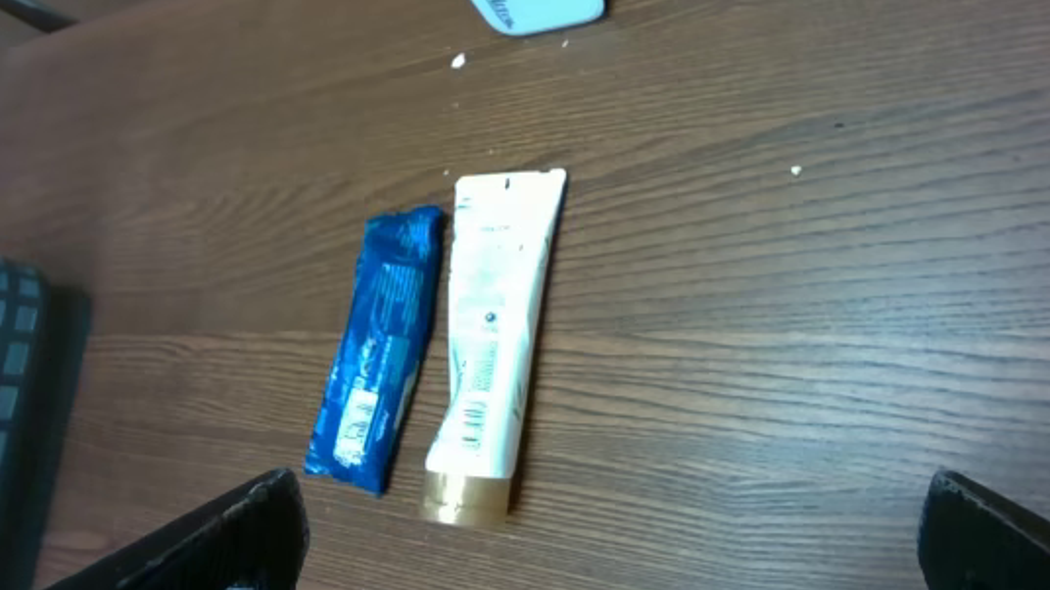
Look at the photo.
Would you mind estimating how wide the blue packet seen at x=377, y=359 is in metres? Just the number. 0.047
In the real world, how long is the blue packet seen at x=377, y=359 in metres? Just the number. 0.181
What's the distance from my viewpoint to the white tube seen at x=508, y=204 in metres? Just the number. 0.402
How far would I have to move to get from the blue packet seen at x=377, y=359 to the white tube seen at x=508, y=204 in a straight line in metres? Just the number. 0.126
